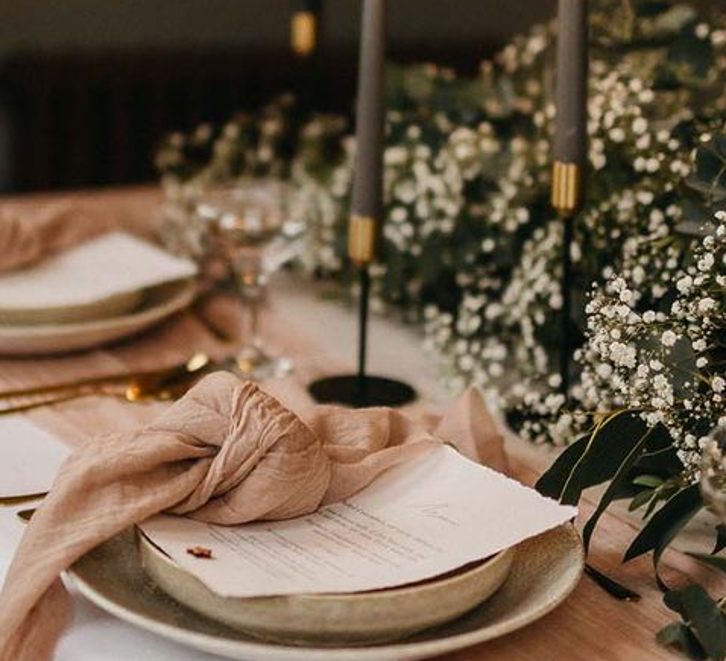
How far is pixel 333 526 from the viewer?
1011 mm

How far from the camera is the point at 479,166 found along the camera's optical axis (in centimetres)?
159

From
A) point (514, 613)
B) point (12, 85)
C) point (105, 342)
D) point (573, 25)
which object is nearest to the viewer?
point (514, 613)

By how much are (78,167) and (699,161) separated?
2.25 metres

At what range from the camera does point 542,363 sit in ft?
4.54

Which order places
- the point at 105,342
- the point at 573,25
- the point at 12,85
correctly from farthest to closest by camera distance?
the point at 12,85
the point at 105,342
the point at 573,25

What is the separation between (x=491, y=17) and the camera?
133 inches

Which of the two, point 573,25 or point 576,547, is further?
point 573,25

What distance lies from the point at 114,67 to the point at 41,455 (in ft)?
6.96

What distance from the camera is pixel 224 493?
3.31ft

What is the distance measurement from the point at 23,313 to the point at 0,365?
0.19ft

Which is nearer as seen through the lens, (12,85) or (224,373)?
(224,373)

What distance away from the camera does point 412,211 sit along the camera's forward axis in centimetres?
169

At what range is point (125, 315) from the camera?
1544mm

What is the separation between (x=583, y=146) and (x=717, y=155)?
0.14m

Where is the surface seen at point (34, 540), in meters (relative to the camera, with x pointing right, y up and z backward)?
(-0.21, -0.14, -0.93)

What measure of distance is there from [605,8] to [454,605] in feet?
5.14

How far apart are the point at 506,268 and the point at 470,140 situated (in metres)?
0.15

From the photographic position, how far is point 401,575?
919 millimetres

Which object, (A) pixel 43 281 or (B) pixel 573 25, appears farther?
(A) pixel 43 281

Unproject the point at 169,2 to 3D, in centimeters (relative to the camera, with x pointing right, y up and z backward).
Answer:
(-44, 74, -331)

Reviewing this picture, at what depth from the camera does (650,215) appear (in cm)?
136

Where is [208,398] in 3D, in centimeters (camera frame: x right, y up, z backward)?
(-11, -5, -101)
